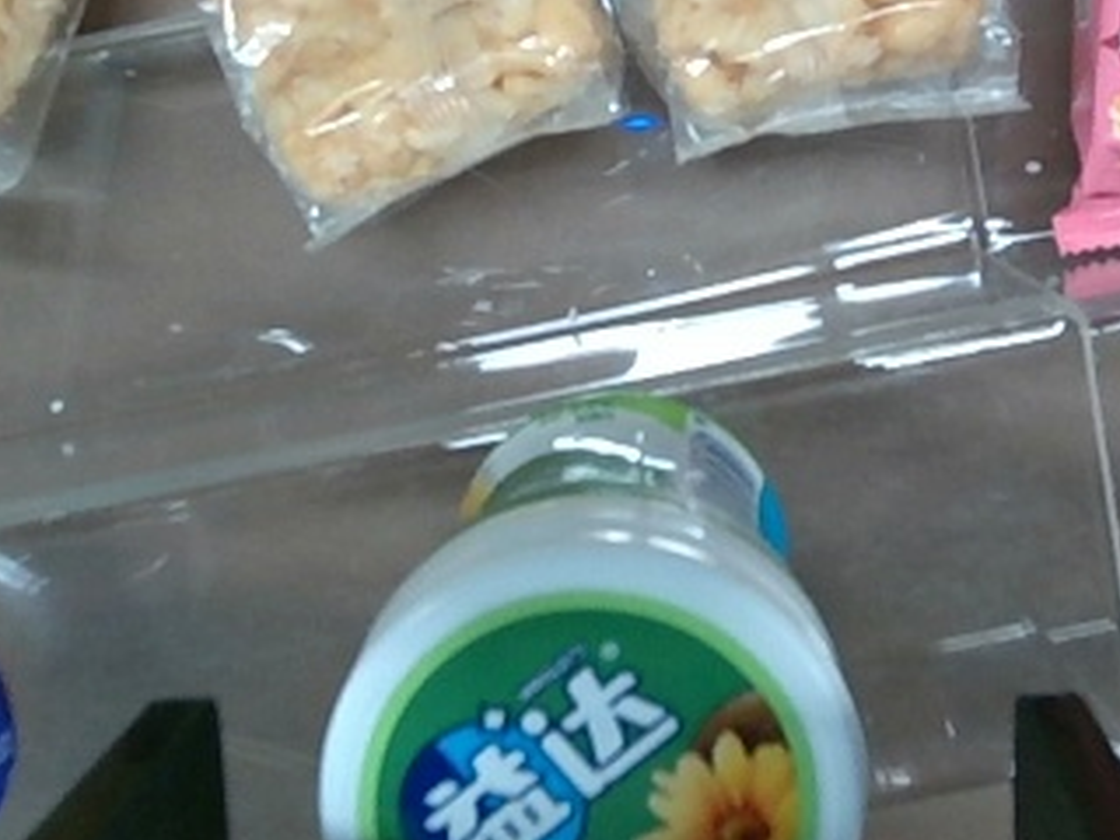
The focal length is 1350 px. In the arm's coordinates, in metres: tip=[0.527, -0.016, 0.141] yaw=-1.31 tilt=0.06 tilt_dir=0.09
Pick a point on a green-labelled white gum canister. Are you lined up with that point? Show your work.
Green-labelled white gum canister: at (596, 778)
Where the gripper would land: (630, 710)
Error right in the picture ≈ -0.003 m
Error up in the picture ≈ 0.002 m
Picture right, in the arm's axes = (cos(yaw), sin(yaw)) = (cos(-1.31), sin(-1.31)) = (0.258, -0.966)
Picture up, in the arm's axes = (-sin(yaw), cos(yaw)) = (0.966, 0.258)
Move = error right × picture right + error up × picture up = -0.003 × (0.258, -0.966) + 0.002 × (0.966, 0.258) = (0.001, 0.003) m
Goal = tip + move = (0.527, -0.016) + (0.001, 0.003) = (0.528, -0.013) m
Distance to move = √(0.001² + 0.003²) = 0.003 m
Lined up (within 0.02 m)? 0.003 < 0.02, so yes
